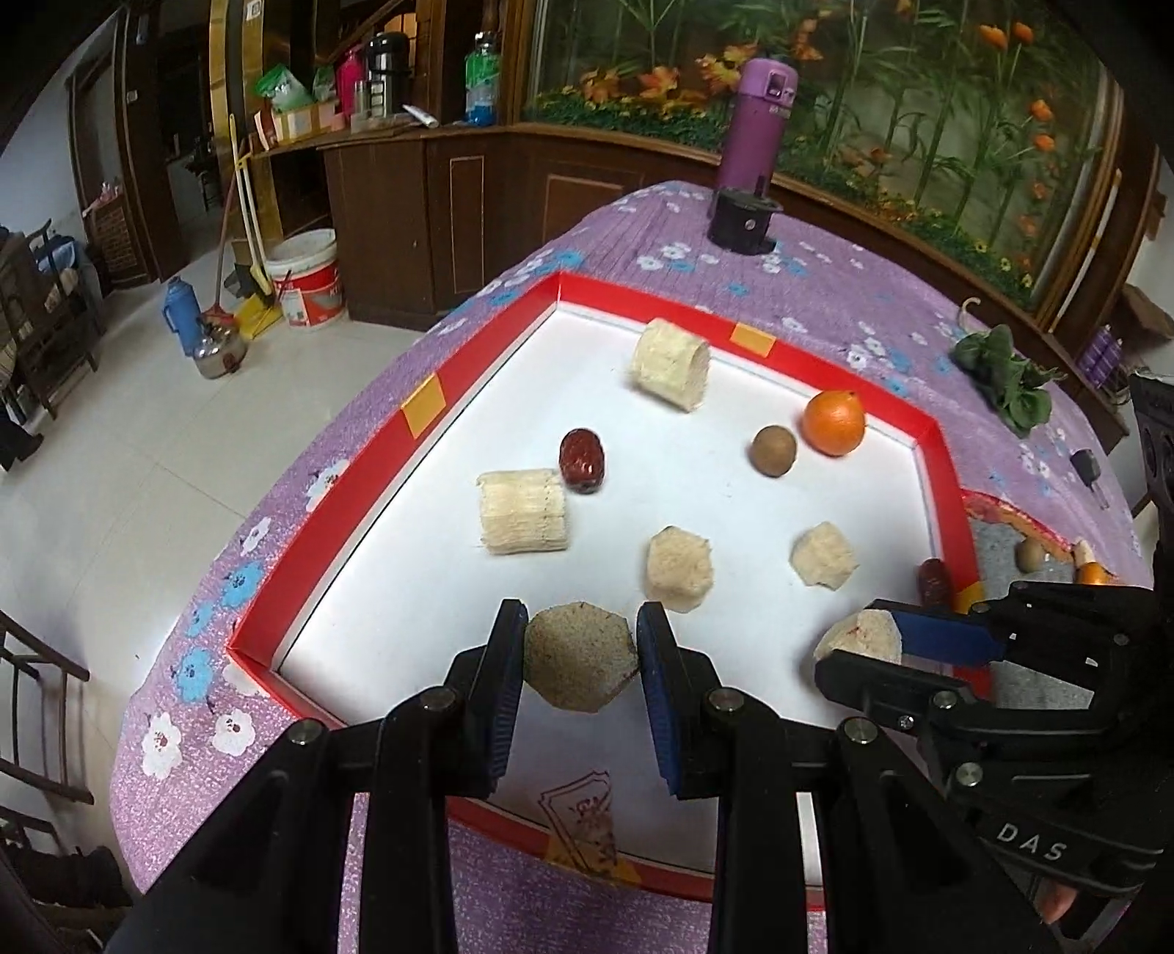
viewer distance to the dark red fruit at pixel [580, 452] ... 17.2 centimetres
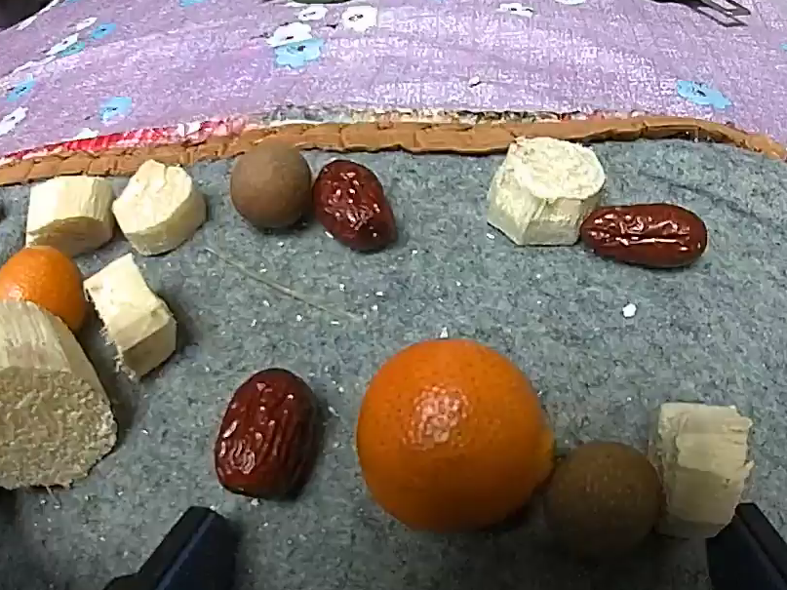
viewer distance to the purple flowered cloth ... 25.6 centimetres
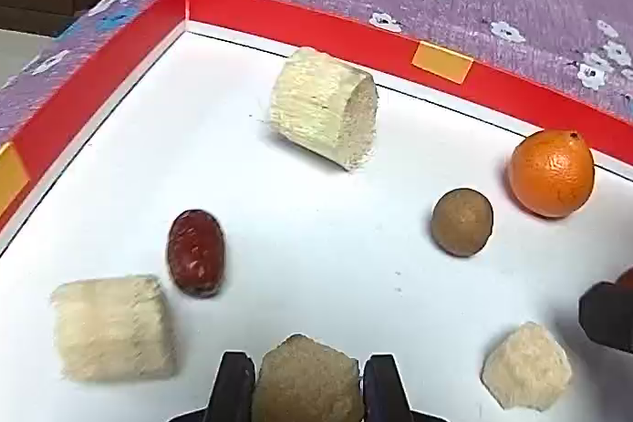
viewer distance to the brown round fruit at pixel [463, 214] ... 17.8 centimetres
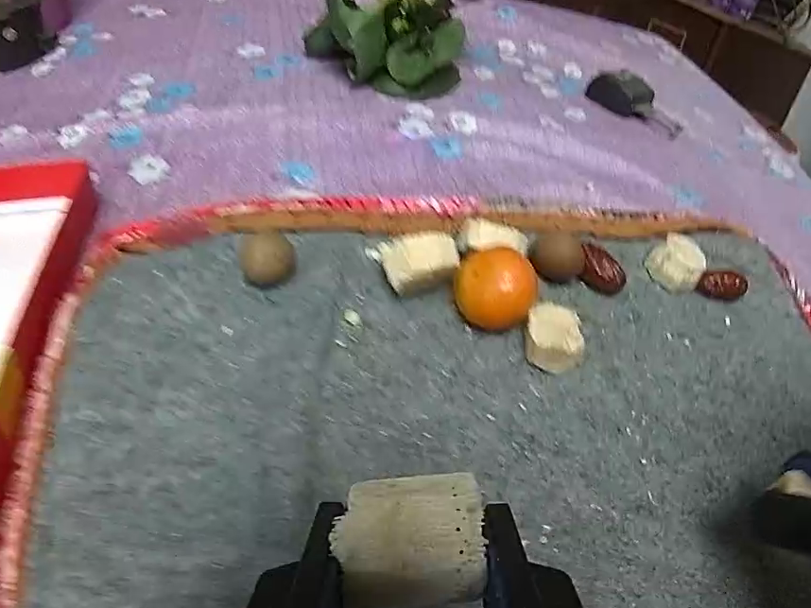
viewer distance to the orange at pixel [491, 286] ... 22.2 centimetres
